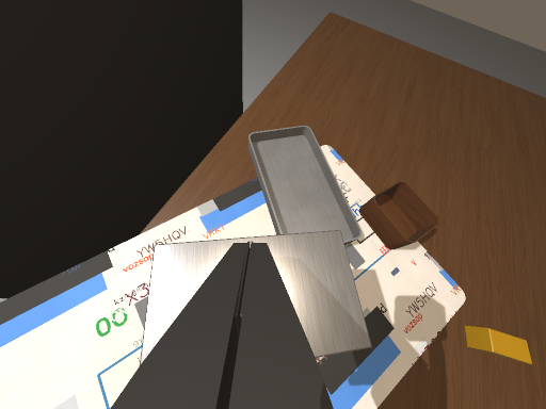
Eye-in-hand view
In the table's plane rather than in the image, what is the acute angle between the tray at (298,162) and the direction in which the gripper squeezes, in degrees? 73°
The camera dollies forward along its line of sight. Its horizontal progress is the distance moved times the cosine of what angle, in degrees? 64°
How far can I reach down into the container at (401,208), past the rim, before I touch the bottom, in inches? 1.7 inches
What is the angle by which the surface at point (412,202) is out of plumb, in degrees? 0°
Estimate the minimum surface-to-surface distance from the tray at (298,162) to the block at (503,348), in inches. 7.4 inches
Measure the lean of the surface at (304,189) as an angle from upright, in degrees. 90°
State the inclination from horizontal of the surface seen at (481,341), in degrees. 90°
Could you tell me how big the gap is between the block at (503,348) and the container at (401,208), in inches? 5.2 inches
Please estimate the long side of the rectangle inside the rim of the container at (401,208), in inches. 3.2 inches
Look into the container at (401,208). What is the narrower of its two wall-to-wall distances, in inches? 2.8 inches
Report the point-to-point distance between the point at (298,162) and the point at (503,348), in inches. 14.6 inches
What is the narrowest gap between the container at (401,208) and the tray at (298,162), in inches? 1.2 inches
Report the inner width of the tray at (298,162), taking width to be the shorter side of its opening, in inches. 4.5 inches
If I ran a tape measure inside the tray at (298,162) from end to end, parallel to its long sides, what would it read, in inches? 8.7 inches
